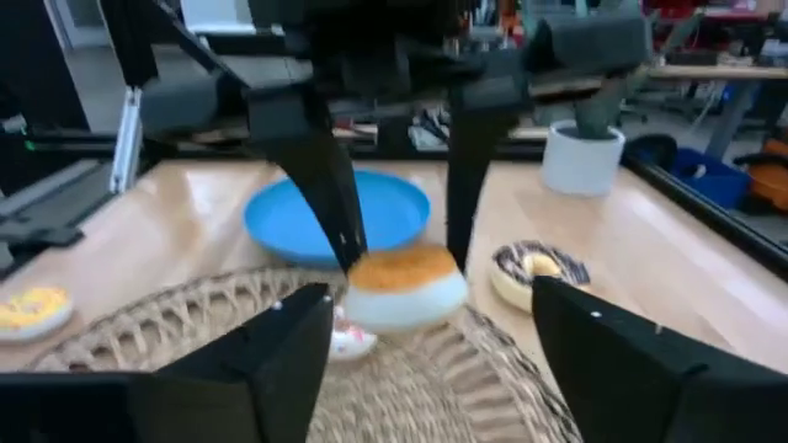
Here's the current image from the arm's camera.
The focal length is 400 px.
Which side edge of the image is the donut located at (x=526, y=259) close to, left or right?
right
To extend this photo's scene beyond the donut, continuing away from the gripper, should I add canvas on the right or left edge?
right
